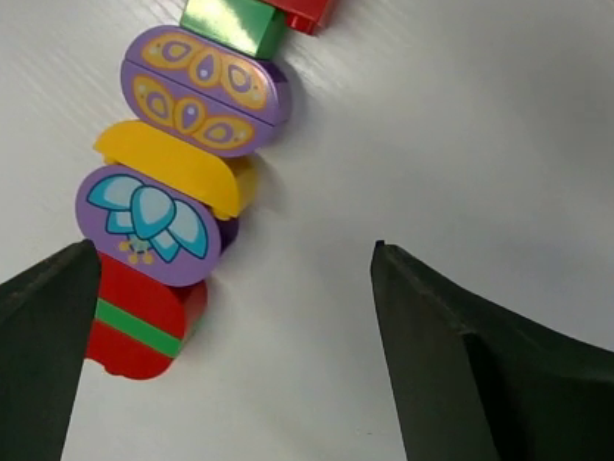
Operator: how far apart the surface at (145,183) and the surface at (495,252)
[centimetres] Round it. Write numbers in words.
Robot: fourteen centimetres
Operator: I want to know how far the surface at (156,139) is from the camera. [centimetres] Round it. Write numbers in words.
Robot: twenty-one centimetres
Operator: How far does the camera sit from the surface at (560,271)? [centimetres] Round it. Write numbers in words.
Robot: twenty-four centimetres
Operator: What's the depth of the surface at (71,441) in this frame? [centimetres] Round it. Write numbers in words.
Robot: twenty-nine centimetres
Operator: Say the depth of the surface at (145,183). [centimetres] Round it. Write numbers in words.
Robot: twenty-two centimetres
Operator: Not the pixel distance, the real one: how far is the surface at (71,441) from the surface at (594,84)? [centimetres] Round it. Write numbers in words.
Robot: twenty-nine centimetres
